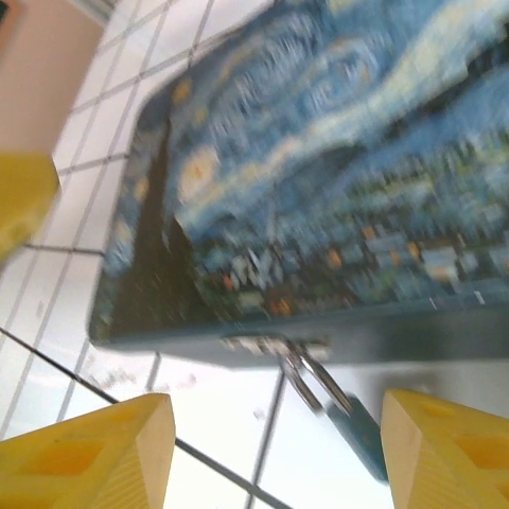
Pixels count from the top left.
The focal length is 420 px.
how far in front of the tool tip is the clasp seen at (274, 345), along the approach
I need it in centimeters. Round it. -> About 3 centimeters
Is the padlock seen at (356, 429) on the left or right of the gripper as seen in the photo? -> Right
